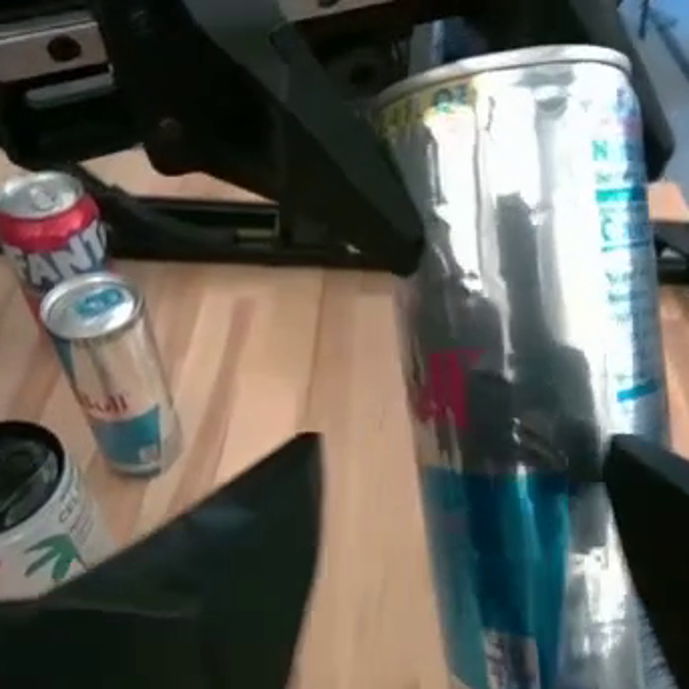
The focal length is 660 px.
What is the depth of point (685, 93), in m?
2.97
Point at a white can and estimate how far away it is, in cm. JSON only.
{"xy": [3, 505], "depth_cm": 24.5}
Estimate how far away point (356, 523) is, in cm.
42.4
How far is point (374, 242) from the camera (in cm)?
11.7
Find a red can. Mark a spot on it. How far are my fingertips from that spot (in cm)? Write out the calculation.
Where the fingertips would meet: at (485, 468), depth ≈ 10.9 cm
Red can: at (51, 232), depth ≈ 43.5 cm
Forward = object depth - fingertip depth = 43.5 - 10.9 = 32.6 cm
Right of the fingertips ≈ -25.9 cm
Down from the fingertips ≈ -10.2 cm
Total distance = √(forward² + right² + down²) = √(32.6² + (-25.9)² + (-10.2)²) = 42.9 cm
